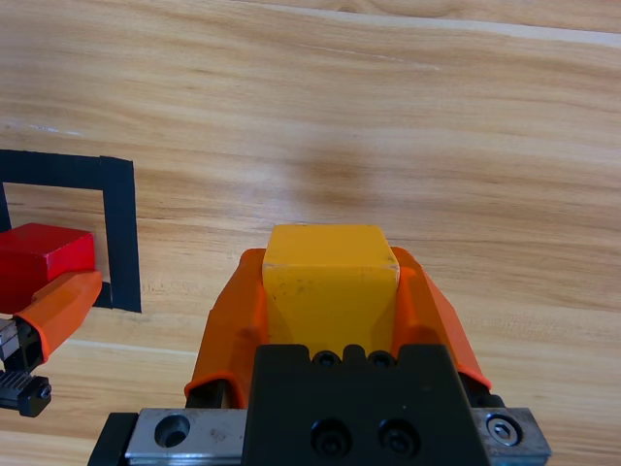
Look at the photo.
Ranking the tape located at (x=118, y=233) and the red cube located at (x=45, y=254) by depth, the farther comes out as the tape.
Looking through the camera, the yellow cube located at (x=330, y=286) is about 12 centimetres away.
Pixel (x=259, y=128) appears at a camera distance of 21 centimetres.
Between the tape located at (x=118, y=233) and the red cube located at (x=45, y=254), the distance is 5 centimetres.
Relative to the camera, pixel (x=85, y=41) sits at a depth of 20 centimetres.
